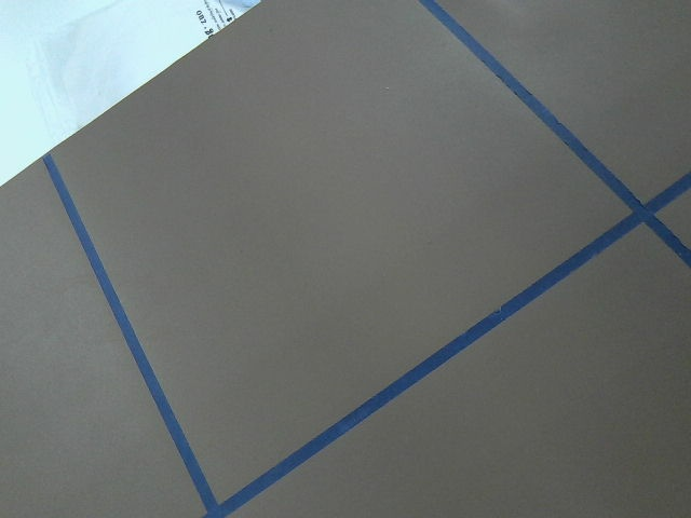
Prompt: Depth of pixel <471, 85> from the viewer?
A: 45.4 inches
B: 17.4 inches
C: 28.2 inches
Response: B

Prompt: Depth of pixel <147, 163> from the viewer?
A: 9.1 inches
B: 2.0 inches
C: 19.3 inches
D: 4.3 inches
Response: C

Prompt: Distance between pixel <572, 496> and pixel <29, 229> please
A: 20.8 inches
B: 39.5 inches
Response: A

